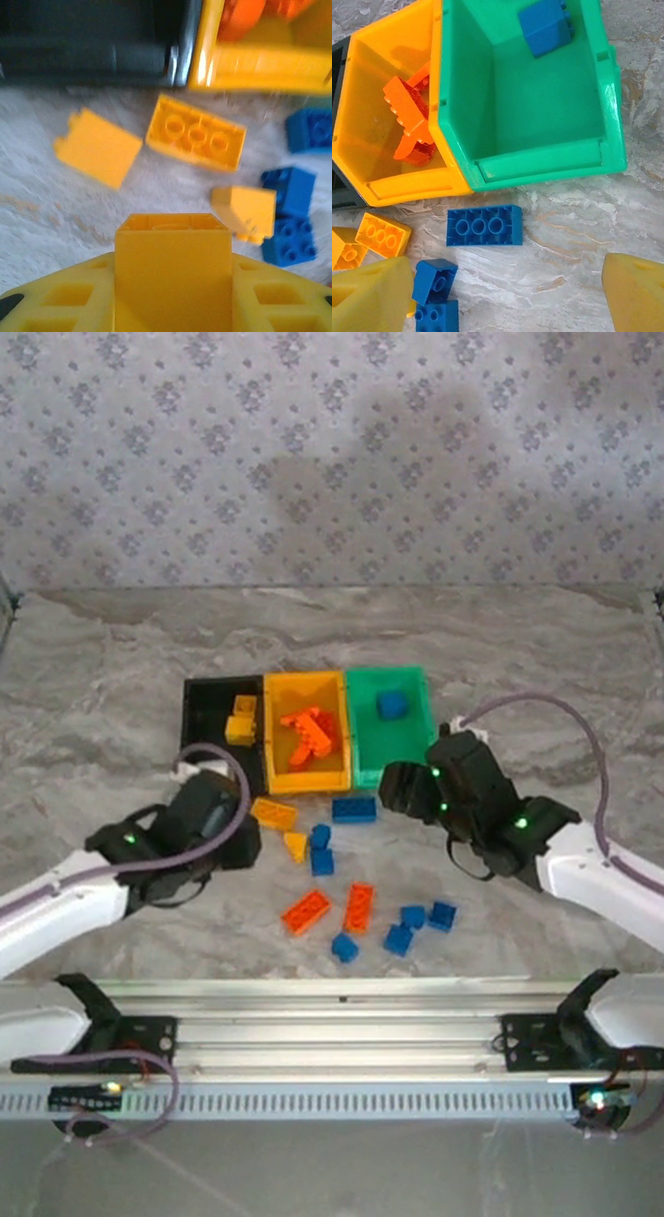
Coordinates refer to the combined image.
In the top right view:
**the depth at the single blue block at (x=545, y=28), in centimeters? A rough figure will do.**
23 centimeters

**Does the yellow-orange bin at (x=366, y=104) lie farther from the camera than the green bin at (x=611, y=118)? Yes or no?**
Yes

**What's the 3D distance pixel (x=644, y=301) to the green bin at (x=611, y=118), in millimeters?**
118 millimeters

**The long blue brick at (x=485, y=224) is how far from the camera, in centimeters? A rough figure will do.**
22 centimeters

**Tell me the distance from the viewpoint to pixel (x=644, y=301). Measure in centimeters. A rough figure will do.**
7 centimeters

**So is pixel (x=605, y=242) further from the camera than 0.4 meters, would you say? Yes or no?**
No

